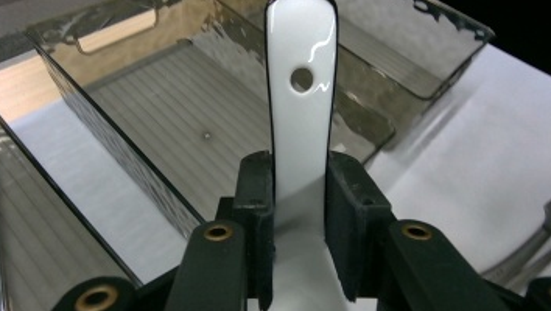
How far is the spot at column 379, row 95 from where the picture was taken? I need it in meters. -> 0.298 meters, roughly.
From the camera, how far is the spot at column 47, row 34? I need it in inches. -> I'd estimate 10.8 inches.
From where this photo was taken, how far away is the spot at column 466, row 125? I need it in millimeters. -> It's about 372 millimeters away.
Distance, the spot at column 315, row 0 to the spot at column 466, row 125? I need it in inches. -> I get 14.2 inches.
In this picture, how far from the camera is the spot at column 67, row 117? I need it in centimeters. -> Roughly 30.7 centimeters.
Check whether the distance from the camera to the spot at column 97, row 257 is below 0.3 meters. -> yep
